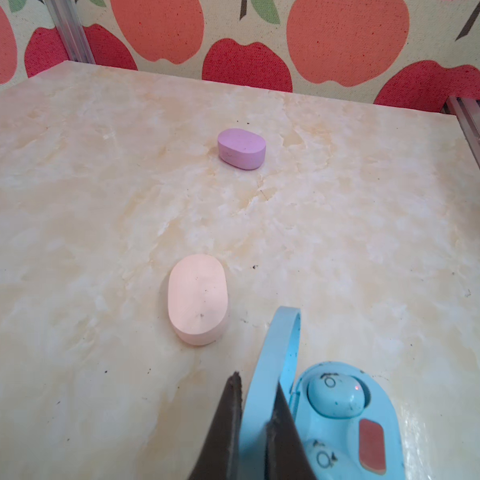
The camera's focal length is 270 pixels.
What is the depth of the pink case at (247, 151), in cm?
31.5
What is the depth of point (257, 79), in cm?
51.9
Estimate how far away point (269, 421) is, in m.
0.07
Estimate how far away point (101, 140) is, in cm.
34.9
